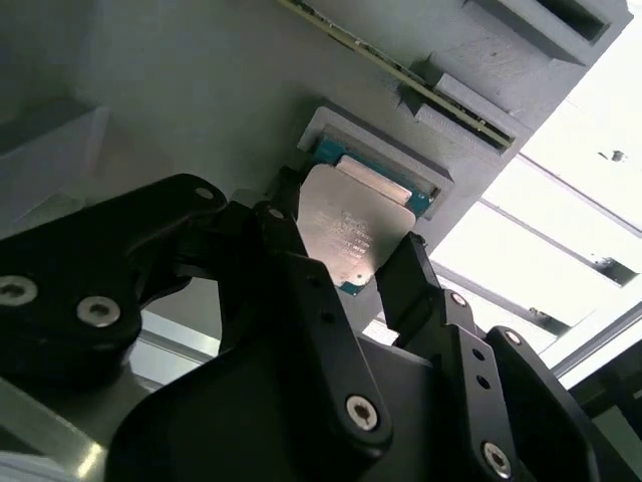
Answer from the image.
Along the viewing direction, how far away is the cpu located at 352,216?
Approx. 141 millimetres

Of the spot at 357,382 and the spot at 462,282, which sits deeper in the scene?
The spot at 462,282

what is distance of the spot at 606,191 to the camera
Approx. 165 millimetres

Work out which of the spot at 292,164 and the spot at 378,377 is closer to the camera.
The spot at 378,377

